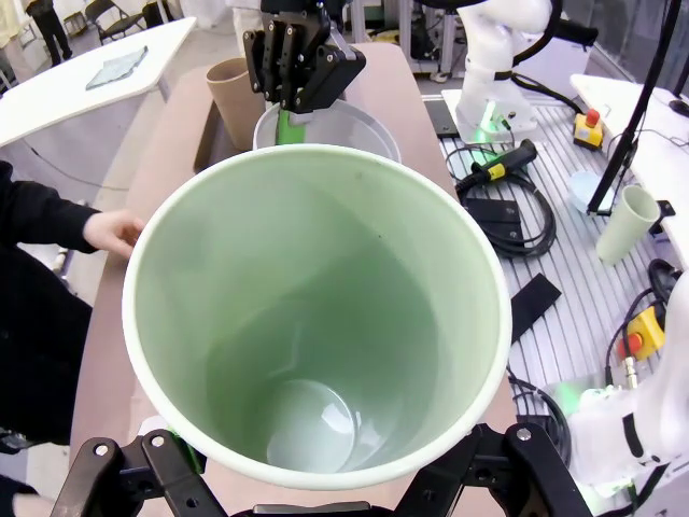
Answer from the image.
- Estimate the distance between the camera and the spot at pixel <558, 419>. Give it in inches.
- 19 inches
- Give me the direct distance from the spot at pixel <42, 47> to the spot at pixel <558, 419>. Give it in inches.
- 256 inches
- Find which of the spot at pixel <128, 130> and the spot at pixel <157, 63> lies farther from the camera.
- the spot at pixel <128, 130>
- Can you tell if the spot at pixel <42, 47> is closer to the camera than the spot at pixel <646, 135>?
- no
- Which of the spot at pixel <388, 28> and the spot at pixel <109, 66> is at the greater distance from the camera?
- the spot at pixel <388, 28>
